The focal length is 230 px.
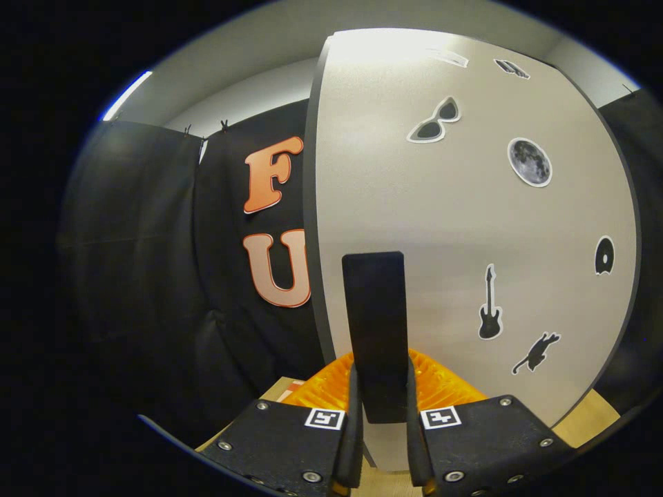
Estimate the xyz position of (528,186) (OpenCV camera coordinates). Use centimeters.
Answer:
(14.0, -5.7, 11.3)

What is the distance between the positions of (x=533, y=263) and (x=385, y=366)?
13.3 centimetres

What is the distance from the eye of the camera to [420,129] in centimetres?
13.5

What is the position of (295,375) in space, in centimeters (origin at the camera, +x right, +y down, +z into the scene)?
(-17.7, 58.3, 78.1)

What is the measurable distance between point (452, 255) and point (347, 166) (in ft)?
0.336

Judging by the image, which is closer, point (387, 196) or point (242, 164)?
point (387, 196)

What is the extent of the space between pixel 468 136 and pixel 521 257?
0.366 ft

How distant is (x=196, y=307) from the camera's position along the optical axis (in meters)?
0.822

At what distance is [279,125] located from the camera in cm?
79.7

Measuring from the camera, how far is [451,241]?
0.133m

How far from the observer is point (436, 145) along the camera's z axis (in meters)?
0.132

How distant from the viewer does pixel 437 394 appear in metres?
0.074

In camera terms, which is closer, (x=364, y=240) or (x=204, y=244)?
(x=364, y=240)

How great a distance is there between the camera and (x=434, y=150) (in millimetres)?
133

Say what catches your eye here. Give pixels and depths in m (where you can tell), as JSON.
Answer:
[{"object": "square black-and-white coded tag", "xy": [324, 418], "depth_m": 0.062}, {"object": "leaping cat", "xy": [536, 352]}, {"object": "dark upright handle", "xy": [373, 331], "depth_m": 0.109}, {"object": "guitar", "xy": [490, 307], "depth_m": 0.126}, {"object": "small dark disc", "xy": [604, 256]}, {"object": "moon disc", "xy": [530, 162], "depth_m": 0.110}]

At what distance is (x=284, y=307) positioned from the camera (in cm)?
77.1

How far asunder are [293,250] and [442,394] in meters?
0.695

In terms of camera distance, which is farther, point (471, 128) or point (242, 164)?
point (242, 164)
